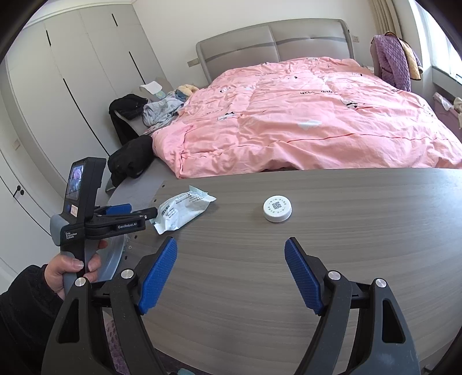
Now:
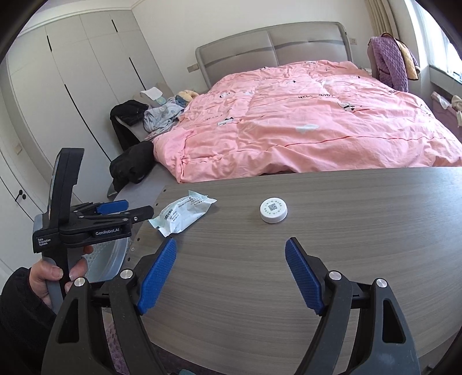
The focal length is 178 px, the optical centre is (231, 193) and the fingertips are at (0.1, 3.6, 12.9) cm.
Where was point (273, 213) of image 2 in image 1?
[277, 212]
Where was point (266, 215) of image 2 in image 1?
[270, 214]
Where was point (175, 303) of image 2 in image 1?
[172, 305]
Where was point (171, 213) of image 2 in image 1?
[168, 209]
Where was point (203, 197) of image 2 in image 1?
[202, 194]
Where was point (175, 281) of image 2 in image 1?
[172, 282]
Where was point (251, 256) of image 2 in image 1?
[251, 257]
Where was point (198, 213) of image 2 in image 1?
[196, 211]
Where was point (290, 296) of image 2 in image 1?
[292, 300]
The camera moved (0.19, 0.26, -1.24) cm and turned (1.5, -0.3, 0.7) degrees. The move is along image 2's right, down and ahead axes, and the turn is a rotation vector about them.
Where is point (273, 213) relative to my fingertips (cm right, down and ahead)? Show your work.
Same point in image 1: (277, 212)
Lens distortion: small
Corrected for the turn = (277, 212) rotated by (-1.5, 0.3, -0.7) degrees = (278, 216)
Disparity in x = 278 - 273 = 5 px, too small to triangulate
Depth by eye: about 24.0 cm
Right of the camera: about 5.8 cm
Down from the camera: about 2.8 cm
From the fingertips = (right, down, depth) - fingertips = (5.8, 2.8, 24.0) - (0.1, 3.6, 12.9) = (5.7, -0.8, 11.1) cm
Between the fingers? no
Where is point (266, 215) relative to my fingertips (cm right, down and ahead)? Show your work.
Same point in image 1: (270, 214)
Lens distortion: small
Corrected for the turn = (270, 214) rotated by (-1.5, 0.3, -0.7) degrees = (271, 218)
Disparity in x = 271 - 266 = 5 px, too small to triangulate
Depth by eye: about 24.1 cm
Right of the camera = (x - centre x) * depth / focal length = (266 - 231) * 24.1 / 178 = 4.7 cm
Down from the camera = (y - centre y) * depth / focal length = (215 - 193) * 24.1 / 178 = 3.0 cm
From the fingertips = (right, down, depth) - fingertips = (4.7, 3.0, 24.1) - (0.1, 3.6, 12.9) = (4.6, -0.6, 11.2) cm
Between the fingers? no
